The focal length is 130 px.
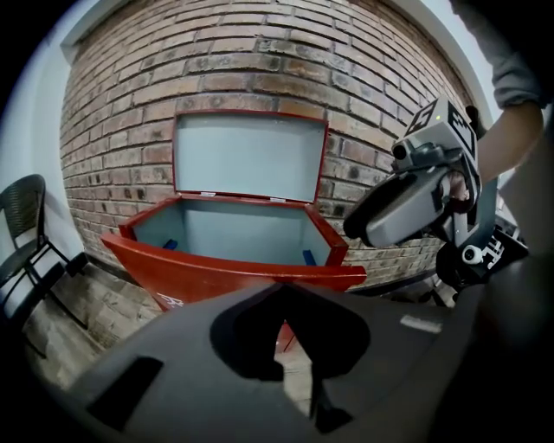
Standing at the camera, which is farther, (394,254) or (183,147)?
(394,254)

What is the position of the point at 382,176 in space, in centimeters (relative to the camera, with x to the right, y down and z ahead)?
(32.3, -13.6, 34.0)

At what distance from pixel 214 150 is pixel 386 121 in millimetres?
490

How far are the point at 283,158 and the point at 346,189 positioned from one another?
0.202 meters

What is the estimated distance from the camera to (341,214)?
38.3 cm

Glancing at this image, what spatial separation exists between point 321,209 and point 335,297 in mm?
321

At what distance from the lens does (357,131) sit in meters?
0.281

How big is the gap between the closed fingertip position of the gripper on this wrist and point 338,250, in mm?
87

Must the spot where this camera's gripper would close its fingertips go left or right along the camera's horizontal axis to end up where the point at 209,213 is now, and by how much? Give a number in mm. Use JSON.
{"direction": "left", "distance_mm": 188}

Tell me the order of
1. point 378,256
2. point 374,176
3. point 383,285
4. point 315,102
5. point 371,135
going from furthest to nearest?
point 383,285
point 378,256
point 374,176
point 371,135
point 315,102

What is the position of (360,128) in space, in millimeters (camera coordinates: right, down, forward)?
(217, -248, 277)

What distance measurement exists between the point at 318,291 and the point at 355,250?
1.510 feet

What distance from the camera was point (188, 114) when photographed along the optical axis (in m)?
0.226

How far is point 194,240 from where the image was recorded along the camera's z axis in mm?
338

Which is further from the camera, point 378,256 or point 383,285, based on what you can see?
point 383,285

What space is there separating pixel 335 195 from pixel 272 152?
0.210 meters

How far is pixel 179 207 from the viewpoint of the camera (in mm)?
282

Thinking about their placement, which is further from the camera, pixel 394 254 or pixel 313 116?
pixel 394 254

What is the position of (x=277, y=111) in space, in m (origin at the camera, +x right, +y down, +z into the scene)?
(-0.006, -0.253, 0.251)

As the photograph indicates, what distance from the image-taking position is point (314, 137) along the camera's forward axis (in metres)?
0.283

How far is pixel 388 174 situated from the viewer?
0.337 m

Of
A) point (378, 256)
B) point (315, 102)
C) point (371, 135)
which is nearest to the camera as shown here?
point (315, 102)

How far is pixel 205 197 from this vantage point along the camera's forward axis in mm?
271

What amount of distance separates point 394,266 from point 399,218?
759 mm

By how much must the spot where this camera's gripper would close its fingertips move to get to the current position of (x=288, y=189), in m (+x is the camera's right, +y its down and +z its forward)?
(0.013, -0.126, 0.201)

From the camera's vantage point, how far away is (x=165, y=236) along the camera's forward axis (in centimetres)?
23.6

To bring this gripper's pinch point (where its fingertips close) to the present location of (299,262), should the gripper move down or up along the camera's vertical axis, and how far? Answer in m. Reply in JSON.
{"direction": "down", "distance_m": 0.070}
